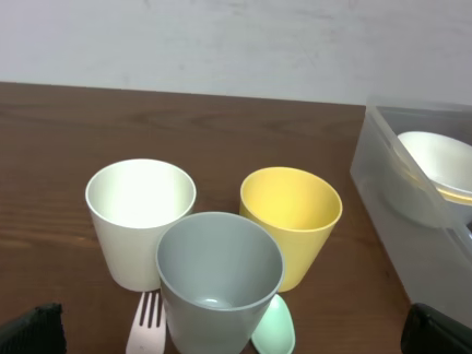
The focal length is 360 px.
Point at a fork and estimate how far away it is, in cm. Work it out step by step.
Location: (146, 334)
Endpoints: (127, 340), (164, 346)
Size in pixels = √((164 - 127)² + (346 - 340)²) = 37 px
True size ≈ 2.6 cm
Depth = focal length × true size / size in pixels = 360 × 2.6 / 37 = 25.3 cm
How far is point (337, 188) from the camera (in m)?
0.430
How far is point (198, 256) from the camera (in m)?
0.254
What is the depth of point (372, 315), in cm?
29.1
